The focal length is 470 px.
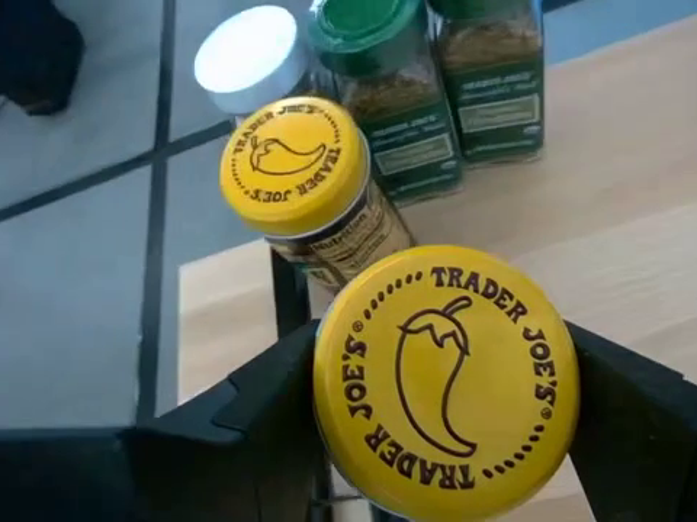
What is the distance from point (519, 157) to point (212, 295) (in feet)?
1.07

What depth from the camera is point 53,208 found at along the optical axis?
6.254 feet

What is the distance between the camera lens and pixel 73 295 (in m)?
1.68

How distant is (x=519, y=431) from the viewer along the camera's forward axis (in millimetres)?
76

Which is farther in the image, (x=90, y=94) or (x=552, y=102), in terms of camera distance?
(x=90, y=94)

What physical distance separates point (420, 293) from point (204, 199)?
166.1 centimetres

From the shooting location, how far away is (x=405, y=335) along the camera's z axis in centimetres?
8.2

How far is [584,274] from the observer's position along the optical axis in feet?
0.68

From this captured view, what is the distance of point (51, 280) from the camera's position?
174.3cm

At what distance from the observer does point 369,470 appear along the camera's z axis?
0.248 ft

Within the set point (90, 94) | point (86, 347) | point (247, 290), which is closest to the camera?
point (247, 290)

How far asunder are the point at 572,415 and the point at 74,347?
1778mm

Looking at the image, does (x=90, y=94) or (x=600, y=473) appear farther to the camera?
(x=90, y=94)

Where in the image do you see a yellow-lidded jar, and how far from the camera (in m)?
(446, 380), 0.080 m

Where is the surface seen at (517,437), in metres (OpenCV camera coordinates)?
(0.028, 0.030, 0.076)

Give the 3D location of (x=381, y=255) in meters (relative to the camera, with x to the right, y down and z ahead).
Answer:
(0.013, -0.002, 0.186)

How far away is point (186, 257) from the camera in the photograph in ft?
5.16

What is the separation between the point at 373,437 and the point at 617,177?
0.20 m
